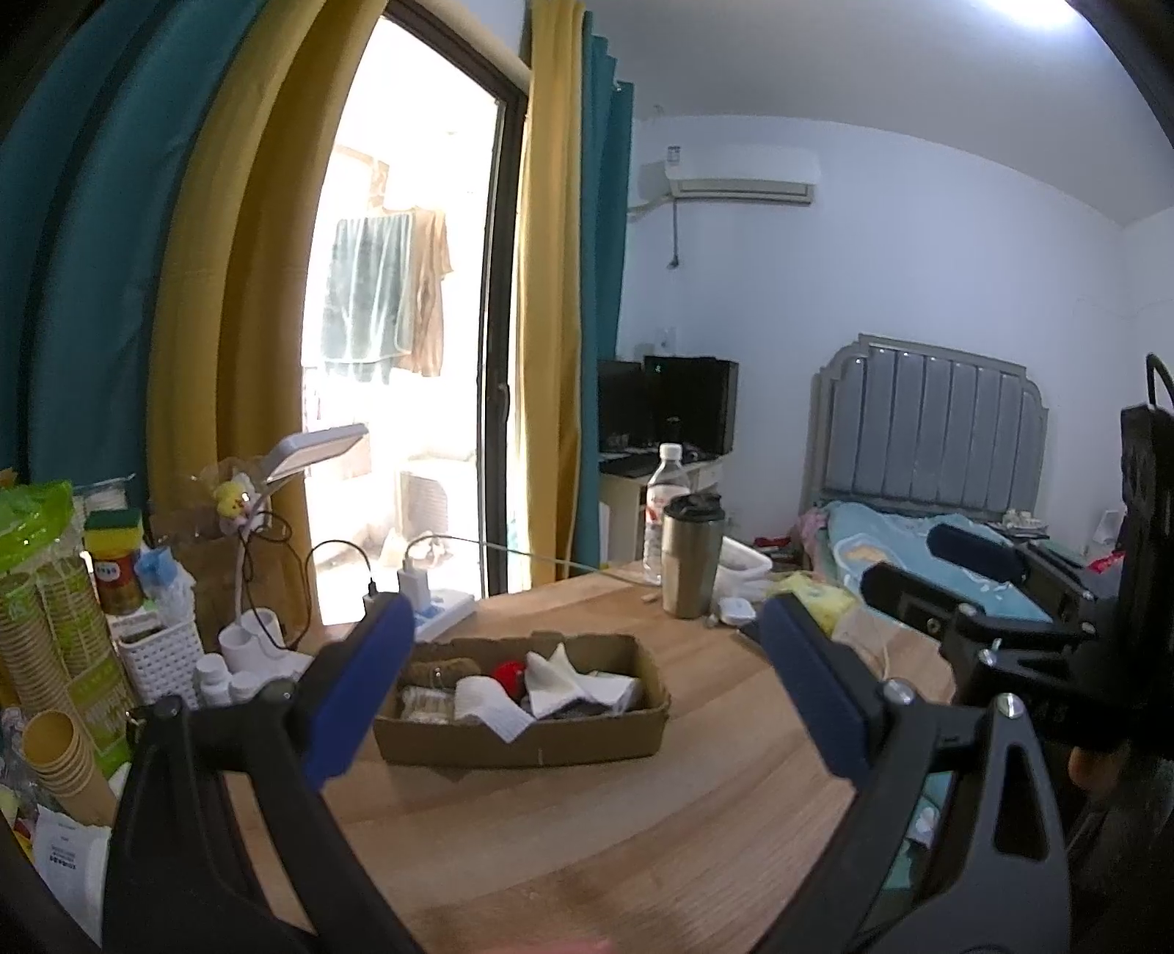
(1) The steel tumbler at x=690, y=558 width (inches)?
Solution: 3.2 in.
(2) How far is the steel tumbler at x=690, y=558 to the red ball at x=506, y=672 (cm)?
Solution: 29.1 cm.
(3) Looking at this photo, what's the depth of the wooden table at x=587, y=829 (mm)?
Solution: 276 mm.
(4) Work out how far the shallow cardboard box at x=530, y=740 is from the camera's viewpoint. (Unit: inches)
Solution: 12.8 in.
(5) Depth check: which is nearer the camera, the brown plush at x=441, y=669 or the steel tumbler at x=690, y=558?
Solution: The brown plush.
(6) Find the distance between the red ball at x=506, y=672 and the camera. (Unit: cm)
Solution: 41.3 cm.
